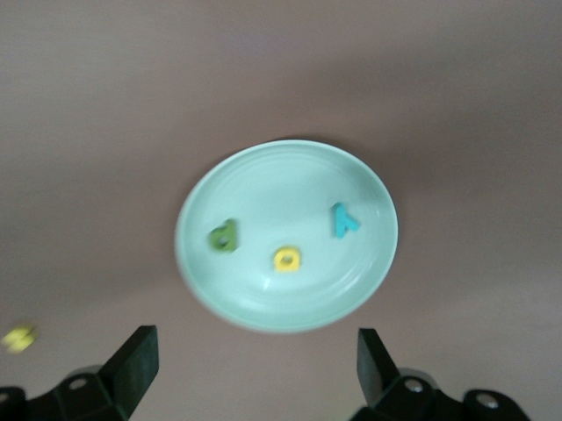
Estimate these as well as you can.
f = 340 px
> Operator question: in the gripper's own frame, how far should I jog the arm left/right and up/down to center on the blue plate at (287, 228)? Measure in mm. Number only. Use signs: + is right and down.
(17, -25)
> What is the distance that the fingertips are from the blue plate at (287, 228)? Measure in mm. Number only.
169
